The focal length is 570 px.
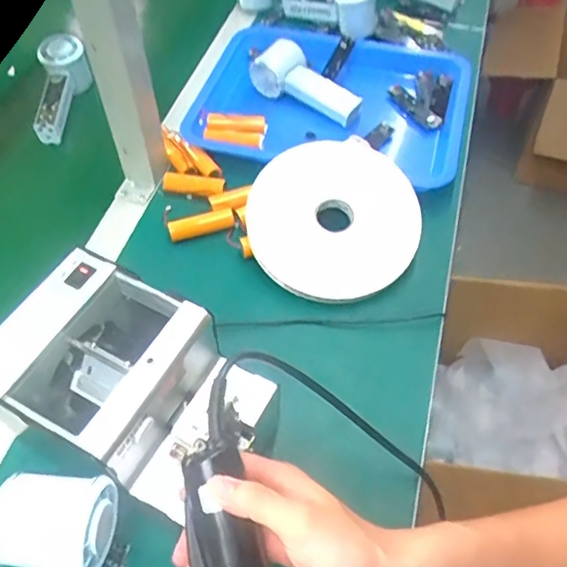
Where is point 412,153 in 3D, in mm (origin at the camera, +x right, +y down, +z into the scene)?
(162, -163, 719)

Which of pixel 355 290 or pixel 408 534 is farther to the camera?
pixel 355 290

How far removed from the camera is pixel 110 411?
1.206ft

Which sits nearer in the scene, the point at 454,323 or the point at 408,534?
the point at 408,534

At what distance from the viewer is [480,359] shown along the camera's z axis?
119.7cm

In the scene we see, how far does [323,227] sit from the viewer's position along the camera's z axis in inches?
23.55

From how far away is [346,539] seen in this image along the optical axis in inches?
13.21

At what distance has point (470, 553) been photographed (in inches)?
14.25

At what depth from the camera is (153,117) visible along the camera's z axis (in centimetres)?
63.2

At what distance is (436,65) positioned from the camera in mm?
788

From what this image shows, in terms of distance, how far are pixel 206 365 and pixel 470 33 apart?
0.69 meters

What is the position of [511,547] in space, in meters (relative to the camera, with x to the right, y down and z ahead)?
(0.148, 0.172, 0.373)

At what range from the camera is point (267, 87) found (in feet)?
2.47

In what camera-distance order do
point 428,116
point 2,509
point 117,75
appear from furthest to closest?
point 428,116 → point 117,75 → point 2,509

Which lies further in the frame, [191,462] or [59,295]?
[59,295]

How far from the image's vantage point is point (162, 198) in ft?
2.21

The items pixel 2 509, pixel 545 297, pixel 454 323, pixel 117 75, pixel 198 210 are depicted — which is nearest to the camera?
pixel 2 509

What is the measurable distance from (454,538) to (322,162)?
0.39m

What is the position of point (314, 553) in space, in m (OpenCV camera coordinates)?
(0.018, 0.155, 0.329)

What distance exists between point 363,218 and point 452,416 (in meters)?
0.74

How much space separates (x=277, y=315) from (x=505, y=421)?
32.00 inches

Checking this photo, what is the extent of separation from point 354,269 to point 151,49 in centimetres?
97.8

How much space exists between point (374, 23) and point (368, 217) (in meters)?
0.39
